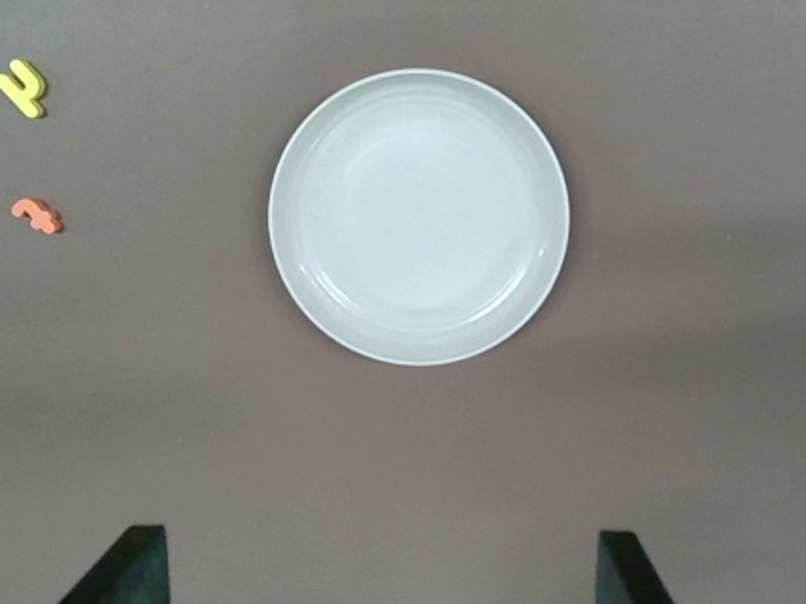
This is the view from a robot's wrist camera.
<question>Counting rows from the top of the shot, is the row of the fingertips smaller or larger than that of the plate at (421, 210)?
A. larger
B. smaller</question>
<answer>A</answer>
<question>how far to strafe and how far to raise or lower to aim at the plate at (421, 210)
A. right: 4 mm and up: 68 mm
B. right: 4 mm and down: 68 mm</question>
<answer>A</answer>
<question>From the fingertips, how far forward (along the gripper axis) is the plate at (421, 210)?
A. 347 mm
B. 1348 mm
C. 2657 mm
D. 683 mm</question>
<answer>A</answer>
